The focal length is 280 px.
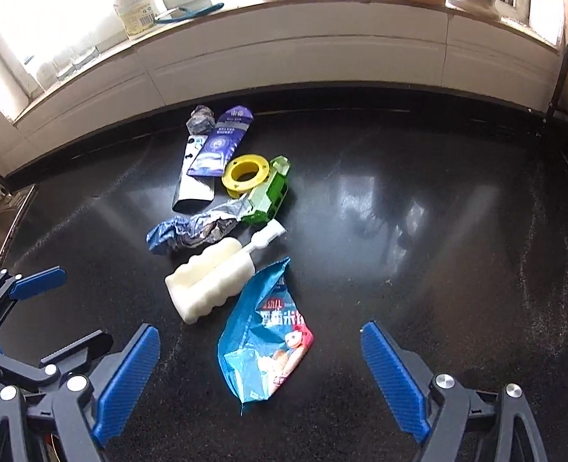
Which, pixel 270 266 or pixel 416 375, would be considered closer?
pixel 416 375

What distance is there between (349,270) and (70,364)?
229 mm

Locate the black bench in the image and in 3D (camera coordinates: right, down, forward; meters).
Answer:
[460,249], at (0.178, 0.015, 0.234)

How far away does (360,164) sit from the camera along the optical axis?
12.17 inches

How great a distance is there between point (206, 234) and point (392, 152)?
0.239m

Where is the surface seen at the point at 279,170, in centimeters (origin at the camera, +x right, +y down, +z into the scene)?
(-0.5, -6.5, 28.8)

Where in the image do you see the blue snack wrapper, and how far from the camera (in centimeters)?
[267,344], 21.1 centimeters

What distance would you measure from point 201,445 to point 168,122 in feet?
1.530

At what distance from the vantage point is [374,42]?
0.289 m

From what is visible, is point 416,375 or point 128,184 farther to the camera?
point 128,184

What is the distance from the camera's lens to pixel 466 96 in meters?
0.306

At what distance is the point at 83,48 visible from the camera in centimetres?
33.5

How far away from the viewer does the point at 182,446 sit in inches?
6.90

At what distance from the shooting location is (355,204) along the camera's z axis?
0.281 meters

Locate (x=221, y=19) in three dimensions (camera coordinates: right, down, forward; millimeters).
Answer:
(-74, -285, 278)

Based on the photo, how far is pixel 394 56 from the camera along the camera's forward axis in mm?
300

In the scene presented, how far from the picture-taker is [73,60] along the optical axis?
335mm

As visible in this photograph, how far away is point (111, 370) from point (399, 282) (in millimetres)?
227

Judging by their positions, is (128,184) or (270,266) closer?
(270,266)
